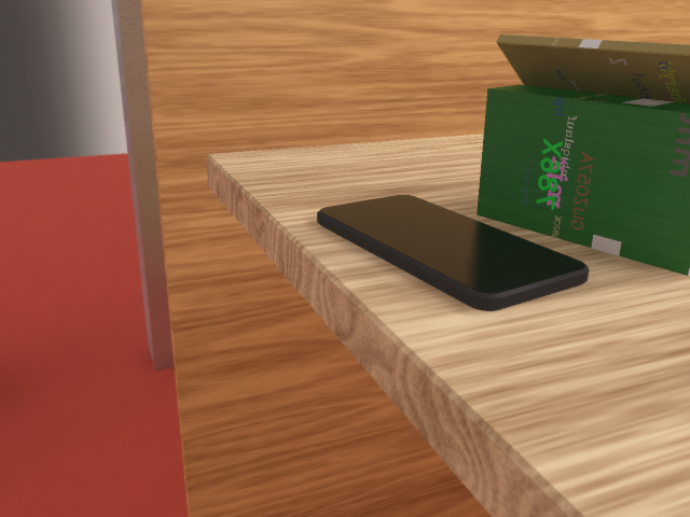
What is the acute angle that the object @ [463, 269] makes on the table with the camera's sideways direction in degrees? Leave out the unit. 58
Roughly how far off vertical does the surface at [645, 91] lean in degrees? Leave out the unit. 51
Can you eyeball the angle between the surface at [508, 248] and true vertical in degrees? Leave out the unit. 90
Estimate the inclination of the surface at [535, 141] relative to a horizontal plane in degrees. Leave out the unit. 90
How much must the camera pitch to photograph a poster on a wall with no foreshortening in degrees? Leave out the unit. 21
